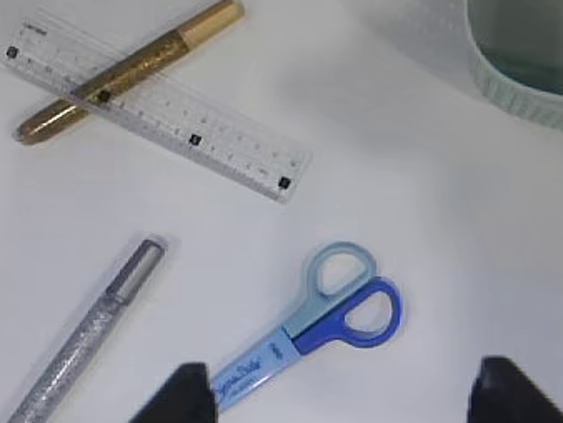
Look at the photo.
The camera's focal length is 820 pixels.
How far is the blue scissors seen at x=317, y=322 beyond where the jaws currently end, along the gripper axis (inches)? That'd be 9.4 inches.
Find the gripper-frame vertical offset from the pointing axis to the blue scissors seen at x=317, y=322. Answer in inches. The gripper should go 5.5 inches down.
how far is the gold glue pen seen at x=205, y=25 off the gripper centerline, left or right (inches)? It comes to 2.4 inches left.
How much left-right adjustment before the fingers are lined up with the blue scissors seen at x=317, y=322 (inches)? About 0.2 inches left, I think.
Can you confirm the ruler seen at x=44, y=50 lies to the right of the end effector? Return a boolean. false
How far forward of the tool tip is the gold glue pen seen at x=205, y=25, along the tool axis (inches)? Around 12.6 inches to go.
